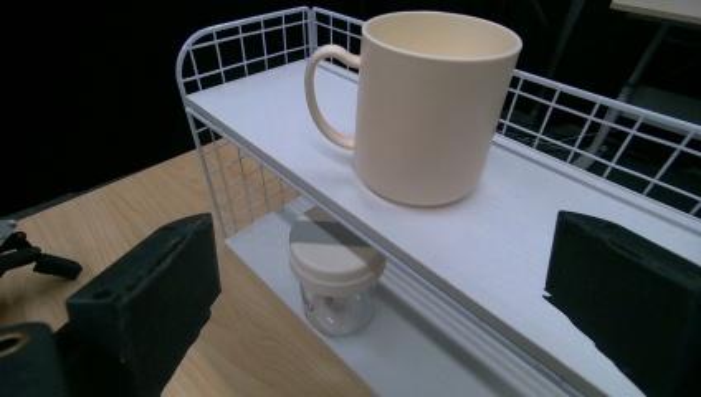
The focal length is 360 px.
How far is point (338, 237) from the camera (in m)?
0.29
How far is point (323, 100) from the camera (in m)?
0.32
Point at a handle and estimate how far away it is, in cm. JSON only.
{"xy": [334, 52], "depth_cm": 19.2}
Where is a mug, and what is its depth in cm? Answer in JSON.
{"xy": [433, 63], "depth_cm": 15.7}
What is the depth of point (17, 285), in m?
0.40
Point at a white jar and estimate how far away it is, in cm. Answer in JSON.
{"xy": [336, 265], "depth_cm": 27.0}
